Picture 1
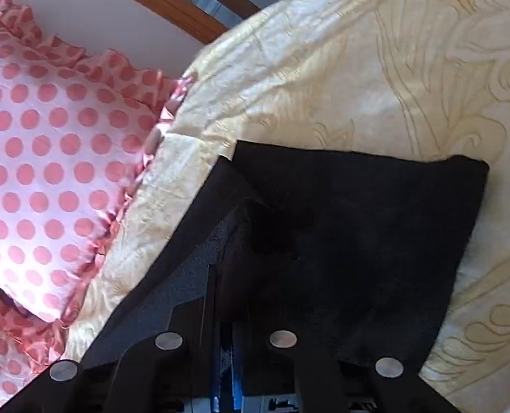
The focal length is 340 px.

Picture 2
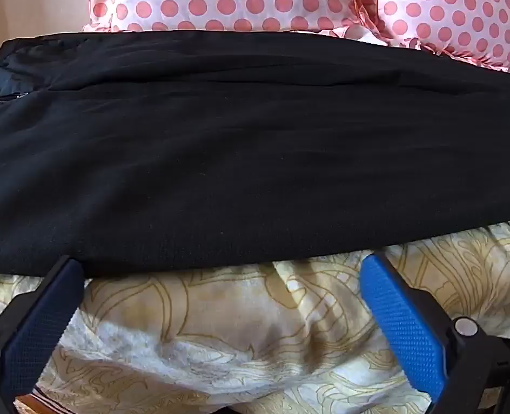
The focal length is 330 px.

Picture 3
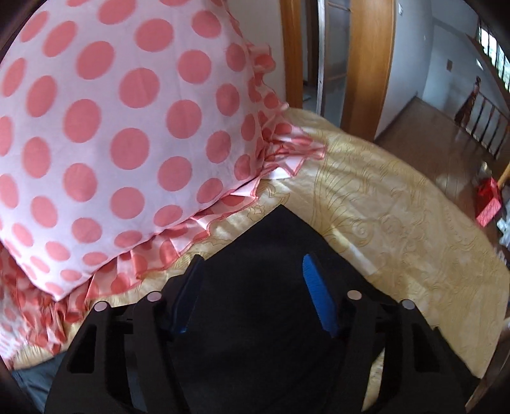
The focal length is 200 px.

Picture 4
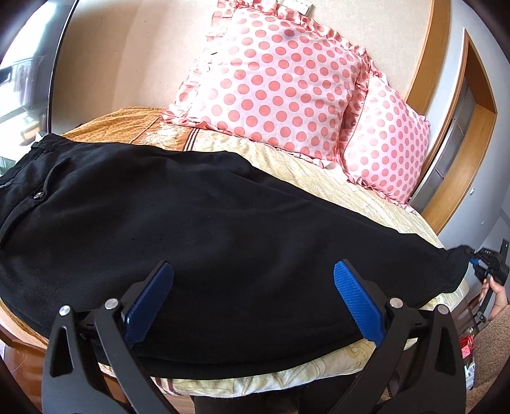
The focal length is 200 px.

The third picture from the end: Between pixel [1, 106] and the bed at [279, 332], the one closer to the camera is the bed at [279, 332].
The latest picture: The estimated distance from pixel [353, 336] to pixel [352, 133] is 60.4 centimetres.
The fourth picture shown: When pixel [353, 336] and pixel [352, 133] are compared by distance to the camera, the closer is pixel [353, 336].
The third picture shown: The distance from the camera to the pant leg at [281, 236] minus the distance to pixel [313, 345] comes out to 5.5 centimetres.
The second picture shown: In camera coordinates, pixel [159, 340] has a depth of 10.2 centimetres.
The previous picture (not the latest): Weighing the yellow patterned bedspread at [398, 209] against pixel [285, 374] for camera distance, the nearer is pixel [285, 374].
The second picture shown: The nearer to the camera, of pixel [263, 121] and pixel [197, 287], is pixel [197, 287].
